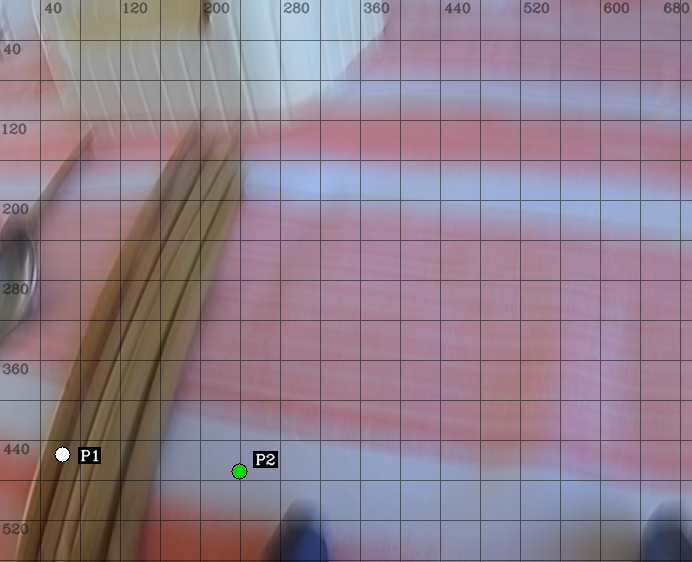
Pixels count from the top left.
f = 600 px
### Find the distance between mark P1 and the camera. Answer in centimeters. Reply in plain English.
By my estimate, mark P1 is 14.7 cm from the camera.

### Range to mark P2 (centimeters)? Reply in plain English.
Looking through the camera, mark P2 is about 13.6 cm away.

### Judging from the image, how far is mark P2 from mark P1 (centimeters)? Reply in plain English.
Measured point to point, mark P2 and mark P1 are 5.5 cm apart.

